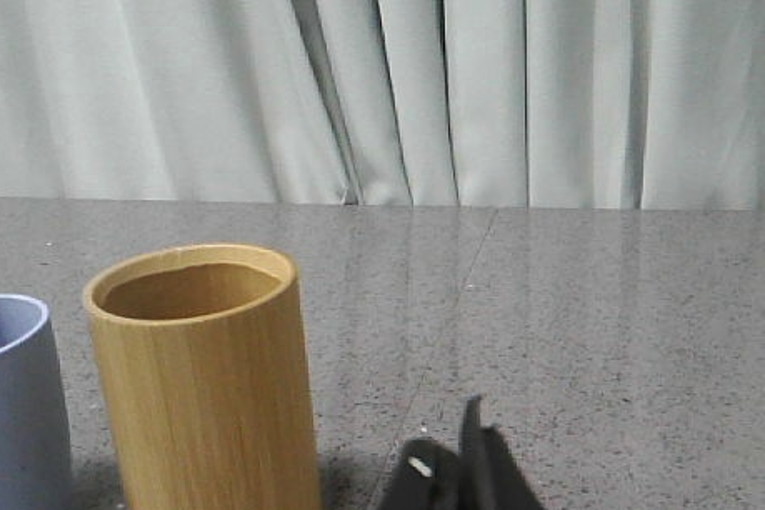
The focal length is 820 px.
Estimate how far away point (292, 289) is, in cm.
32.6
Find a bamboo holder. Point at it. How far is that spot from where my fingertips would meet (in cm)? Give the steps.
Where the fingertips would meet: pixel (460, 499), depth ≈ 11.7 cm
Bamboo holder: pixel (199, 330), depth ≈ 29.5 cm
Forward = object depth − fingertip depth = 29.5 − 11.7 = 17.8 cm
Right of the fingertips ≈ -8.9 cm
Down from the fingertips ≈ -1.2 cm
Distance = √(forward² + right² + down²) = √(17.8² + (-8.9)² + (-1.2)²) = 19.9 cm
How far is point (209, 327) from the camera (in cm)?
29.6
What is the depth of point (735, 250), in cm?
68.3
